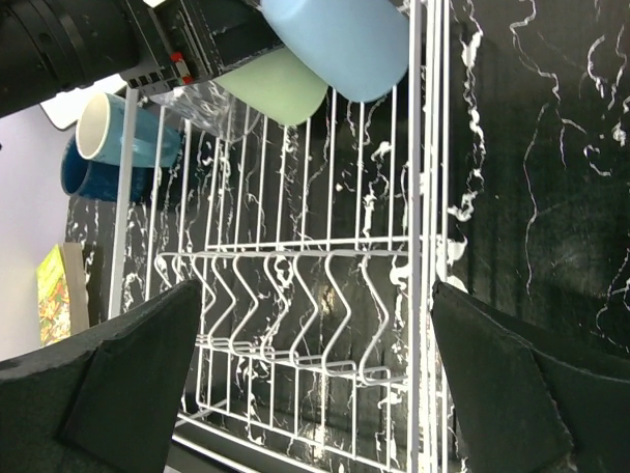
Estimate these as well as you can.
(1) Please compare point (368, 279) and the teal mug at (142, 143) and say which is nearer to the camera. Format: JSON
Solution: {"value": "point (368, 279)"}
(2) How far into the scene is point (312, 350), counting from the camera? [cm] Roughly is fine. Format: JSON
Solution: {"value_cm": 38}
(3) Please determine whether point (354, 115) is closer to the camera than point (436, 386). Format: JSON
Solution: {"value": false}
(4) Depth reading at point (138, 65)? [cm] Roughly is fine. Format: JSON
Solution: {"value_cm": 28}
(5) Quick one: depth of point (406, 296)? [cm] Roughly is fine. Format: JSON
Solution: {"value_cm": 33}
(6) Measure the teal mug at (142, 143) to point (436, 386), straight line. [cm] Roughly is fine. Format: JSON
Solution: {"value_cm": 42}
